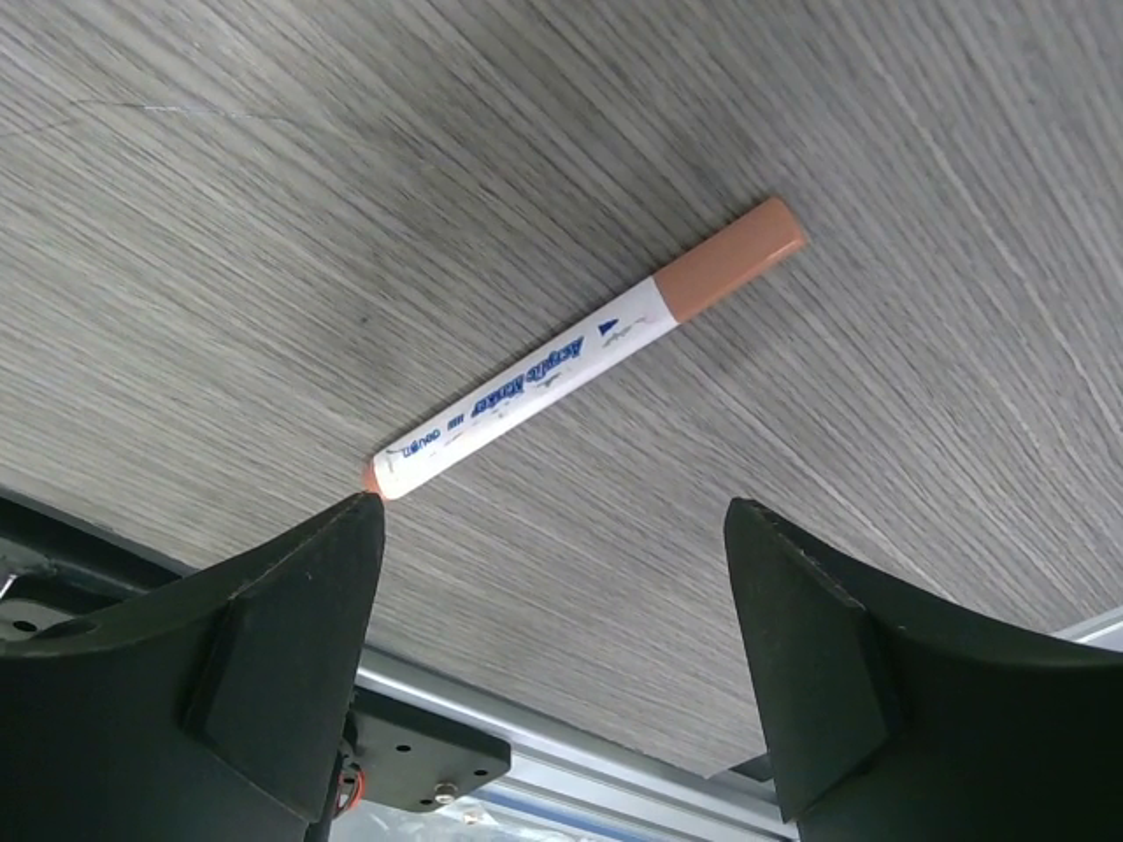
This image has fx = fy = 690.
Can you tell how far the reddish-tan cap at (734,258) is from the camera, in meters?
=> About 0.140 m.
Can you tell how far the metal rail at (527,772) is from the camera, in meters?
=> About 0.319 m.
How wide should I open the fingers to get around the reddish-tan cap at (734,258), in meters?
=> About 0.012 m.
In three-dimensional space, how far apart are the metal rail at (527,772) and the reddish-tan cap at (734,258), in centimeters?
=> About 27.1 cm.
